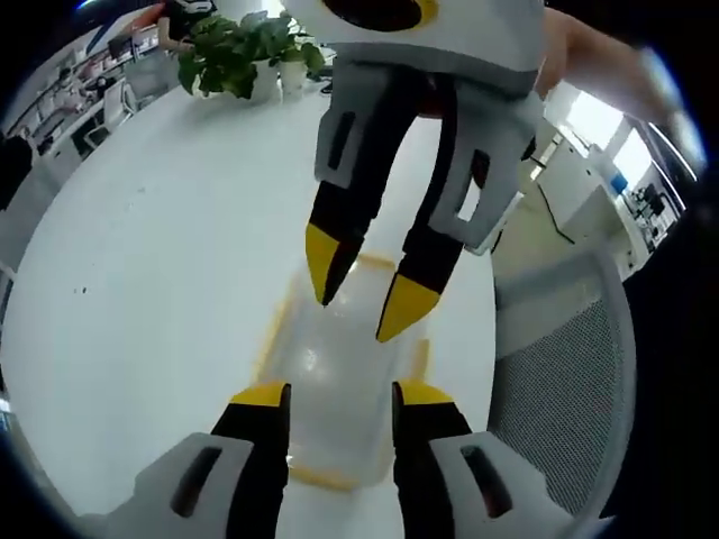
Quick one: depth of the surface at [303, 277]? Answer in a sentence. The distance from the camera to the surface at [303, 277] is 10.0 in.
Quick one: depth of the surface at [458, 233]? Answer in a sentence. The distance from the camera to the surface at [458, 233] is 3.1 in.
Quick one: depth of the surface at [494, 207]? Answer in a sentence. The distance from the camera to the surface at [494, 207] is 2.7 in.
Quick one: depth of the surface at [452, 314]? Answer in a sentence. The distance from the camera to the surface at [452, 314] is 10.1 in.
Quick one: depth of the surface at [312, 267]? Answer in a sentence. The distance from the camera to the surface at [312, 267] is 5.0 in.
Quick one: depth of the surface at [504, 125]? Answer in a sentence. The distance from the camera to the surface at [504, 125] is 2.2 in.
